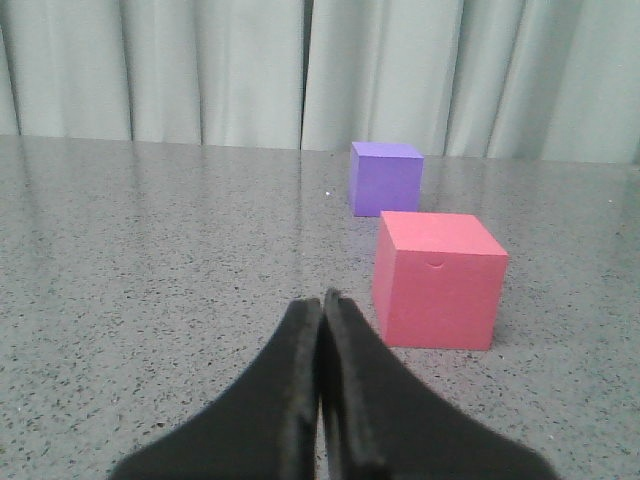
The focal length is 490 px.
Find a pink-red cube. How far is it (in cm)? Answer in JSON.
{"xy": [441, 264], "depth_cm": 25.6}
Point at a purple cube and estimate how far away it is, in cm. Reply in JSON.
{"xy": [385, 179], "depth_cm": 45.7}
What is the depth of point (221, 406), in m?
0.072
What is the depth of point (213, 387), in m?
0.237
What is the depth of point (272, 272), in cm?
35.1
